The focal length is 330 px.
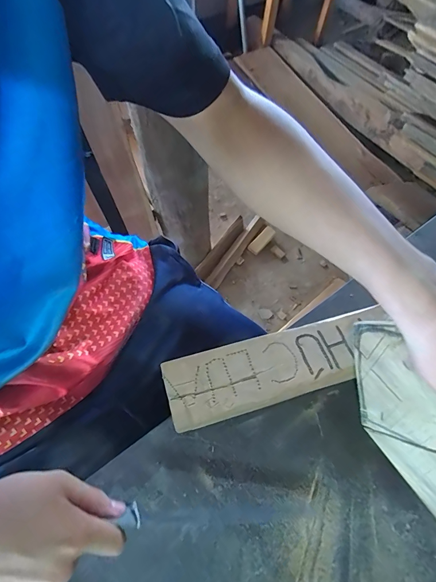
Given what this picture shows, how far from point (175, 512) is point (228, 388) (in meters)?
0.130

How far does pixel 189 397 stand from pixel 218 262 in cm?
101.3

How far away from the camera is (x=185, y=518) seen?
32.1 centimetres

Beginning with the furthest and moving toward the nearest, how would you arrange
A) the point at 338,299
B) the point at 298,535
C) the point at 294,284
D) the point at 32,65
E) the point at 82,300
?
the point at 294,284 → the point at 338,299 → the point at 82,300 → the point at 298,535 → the point at 32,65

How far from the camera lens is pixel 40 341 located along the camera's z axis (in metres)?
0.343

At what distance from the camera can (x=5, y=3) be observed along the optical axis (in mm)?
190

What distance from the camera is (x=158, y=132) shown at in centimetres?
83.1

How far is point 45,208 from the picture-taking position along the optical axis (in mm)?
286

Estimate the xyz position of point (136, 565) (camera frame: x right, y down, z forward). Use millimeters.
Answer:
(-76, 254, 301)

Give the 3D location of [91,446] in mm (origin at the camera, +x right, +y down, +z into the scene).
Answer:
(-144, 177, 370)

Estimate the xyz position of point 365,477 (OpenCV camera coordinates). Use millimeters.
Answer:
(156, 198, 347)

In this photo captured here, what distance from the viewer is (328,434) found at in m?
0.365

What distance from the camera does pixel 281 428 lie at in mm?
366

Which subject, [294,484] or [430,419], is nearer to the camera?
[430,419]

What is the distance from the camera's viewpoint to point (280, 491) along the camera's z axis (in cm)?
33.7

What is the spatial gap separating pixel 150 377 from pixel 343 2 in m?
2.705

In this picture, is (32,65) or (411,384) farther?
(411,384)

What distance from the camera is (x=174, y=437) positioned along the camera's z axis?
356mm

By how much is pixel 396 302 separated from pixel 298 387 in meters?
0.159

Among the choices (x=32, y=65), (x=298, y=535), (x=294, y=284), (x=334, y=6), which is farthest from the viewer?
(x=334, y=6)

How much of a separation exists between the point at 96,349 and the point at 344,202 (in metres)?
0.310

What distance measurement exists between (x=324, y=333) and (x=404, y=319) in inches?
5.82

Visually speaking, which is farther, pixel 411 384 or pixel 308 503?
pixel 308 503
